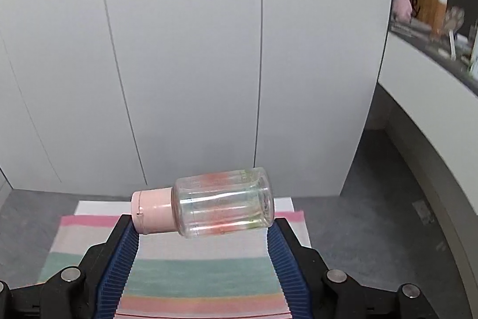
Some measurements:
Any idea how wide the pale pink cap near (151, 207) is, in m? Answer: 0.018 m
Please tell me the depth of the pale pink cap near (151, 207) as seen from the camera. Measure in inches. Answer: 4.4 in
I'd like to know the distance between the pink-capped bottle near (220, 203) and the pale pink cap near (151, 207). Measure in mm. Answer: 30 mm
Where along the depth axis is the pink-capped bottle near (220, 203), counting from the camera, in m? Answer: 0.119 m
